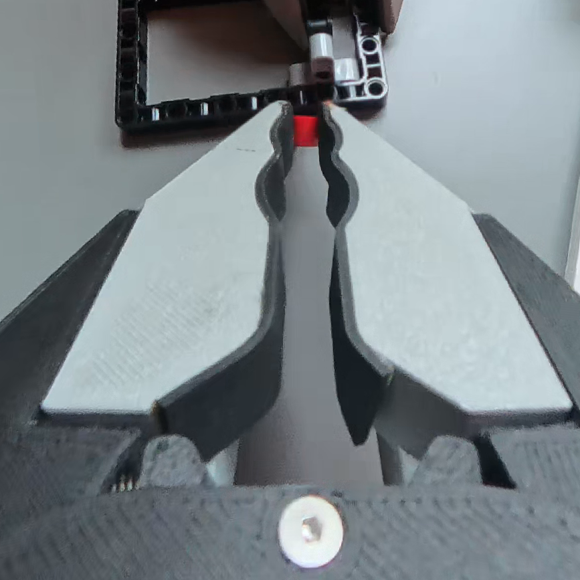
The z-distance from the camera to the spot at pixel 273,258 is 89 millimeters.
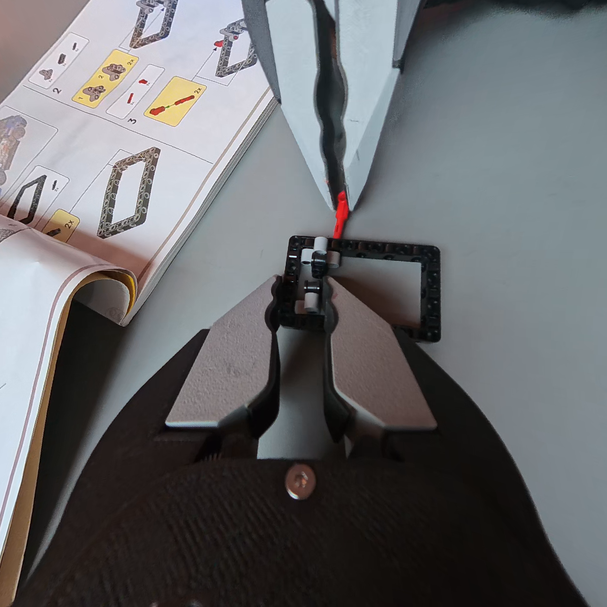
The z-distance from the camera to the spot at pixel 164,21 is 209 millimeters.
